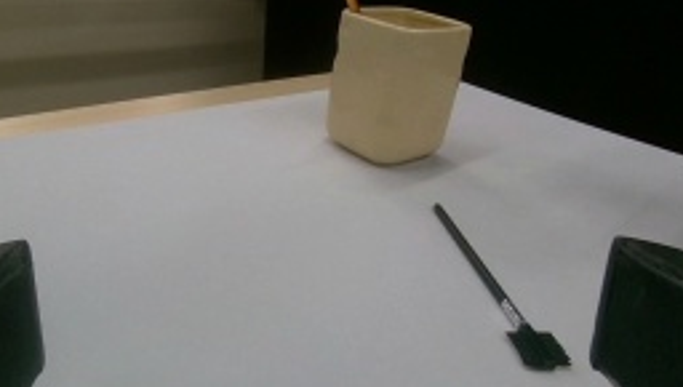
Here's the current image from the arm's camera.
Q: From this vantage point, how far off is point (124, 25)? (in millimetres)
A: Close to 1596 mm.
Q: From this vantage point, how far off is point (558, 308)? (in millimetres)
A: Close to 341 mm.
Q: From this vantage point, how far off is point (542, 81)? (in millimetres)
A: Close to 1127 mm.
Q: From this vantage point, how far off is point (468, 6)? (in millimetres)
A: Close to 1253 mm.
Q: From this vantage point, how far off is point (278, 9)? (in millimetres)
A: Close to 1486 mm.
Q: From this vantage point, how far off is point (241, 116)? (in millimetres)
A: Close to 544 mm.
